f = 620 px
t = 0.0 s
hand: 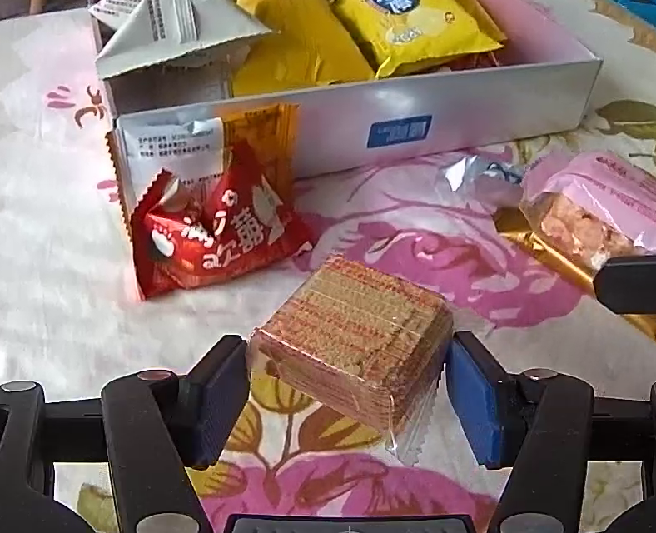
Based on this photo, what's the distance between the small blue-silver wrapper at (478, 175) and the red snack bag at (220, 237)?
Approx. 11.0 centimeters
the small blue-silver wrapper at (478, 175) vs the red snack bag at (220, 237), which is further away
The small blue-silver wrapper
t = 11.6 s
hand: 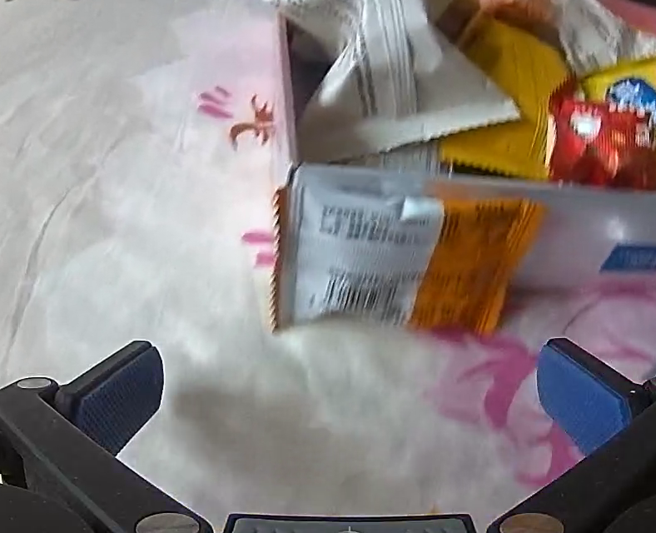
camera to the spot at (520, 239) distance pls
Approx. 17.4 centimeters
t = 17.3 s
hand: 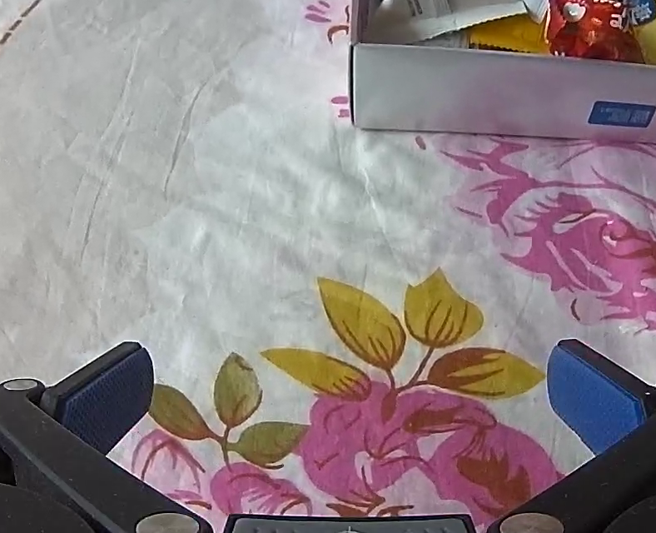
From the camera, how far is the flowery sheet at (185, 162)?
Approx. 27.1 centimeters
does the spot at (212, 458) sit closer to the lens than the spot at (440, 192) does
Yes
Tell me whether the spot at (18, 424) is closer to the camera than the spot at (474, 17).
Yes
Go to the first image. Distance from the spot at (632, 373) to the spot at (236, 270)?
Approx. 15.3 centimeters
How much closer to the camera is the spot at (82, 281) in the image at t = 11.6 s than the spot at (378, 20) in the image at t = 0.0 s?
11.8 centimeters
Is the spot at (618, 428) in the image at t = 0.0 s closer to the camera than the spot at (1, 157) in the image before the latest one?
Yes
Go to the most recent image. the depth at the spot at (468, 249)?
Approx. 24.0 centimeters
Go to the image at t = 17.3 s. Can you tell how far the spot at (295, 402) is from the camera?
Approx. 20.5 centimeters
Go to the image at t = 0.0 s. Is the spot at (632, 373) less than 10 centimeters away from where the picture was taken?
No
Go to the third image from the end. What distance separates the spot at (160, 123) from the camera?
Approx. 22.5 centimeters
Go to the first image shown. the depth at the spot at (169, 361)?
Approx. 20.5 centimeters
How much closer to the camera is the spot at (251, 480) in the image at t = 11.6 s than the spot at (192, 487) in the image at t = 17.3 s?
3.8 centimeters
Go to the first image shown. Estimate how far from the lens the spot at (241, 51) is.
Approx. 27.2 centimeters
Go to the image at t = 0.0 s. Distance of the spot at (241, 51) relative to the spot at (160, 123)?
Approx. 6.8 centimeters
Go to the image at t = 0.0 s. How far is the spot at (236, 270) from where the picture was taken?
Approx. 22.5 centimeters
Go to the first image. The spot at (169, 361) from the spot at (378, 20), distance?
Approx. 20.1 centimeters
